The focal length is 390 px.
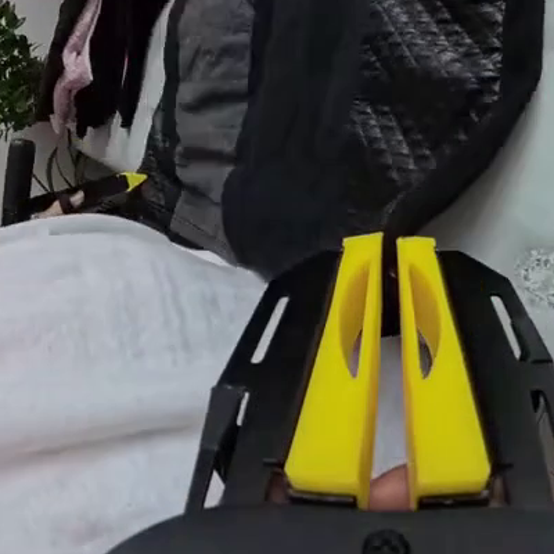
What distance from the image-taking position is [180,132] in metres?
0.472

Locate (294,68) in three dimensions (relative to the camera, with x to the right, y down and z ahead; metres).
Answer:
(0.008, -0.172, 0.297)

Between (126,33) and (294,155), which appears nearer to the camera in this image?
(294,155)

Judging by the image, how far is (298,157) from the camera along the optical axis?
306 mm

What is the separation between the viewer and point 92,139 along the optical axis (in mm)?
1039

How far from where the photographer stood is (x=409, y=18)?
207 mm

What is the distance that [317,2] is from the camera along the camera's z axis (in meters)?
0.265

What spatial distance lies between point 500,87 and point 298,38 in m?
0.183

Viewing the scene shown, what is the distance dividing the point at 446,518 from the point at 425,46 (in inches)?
9.62

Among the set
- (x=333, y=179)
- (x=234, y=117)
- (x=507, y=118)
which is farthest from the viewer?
(x=234, y=117)

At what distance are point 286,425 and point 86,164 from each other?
154.2cm

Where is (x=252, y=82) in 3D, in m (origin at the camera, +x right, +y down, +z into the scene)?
(-0.030, -0.186, 0.353)

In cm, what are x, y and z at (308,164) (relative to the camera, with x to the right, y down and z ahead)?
(2.3, -8.8, 29.7)

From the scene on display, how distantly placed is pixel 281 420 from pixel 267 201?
0.285 m

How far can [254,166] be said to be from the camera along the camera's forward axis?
355mm

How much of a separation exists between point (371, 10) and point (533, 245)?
0.642ft

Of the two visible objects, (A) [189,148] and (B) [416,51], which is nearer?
(B) [416,51]

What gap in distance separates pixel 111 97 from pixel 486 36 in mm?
846

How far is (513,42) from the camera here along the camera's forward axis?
159 mm

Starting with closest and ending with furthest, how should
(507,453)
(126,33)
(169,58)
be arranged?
(507,453)
(169,58)
(126,33)

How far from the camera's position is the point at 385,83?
0.750 ft

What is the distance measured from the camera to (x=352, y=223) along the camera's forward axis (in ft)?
0.878

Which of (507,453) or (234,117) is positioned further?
(234,117)
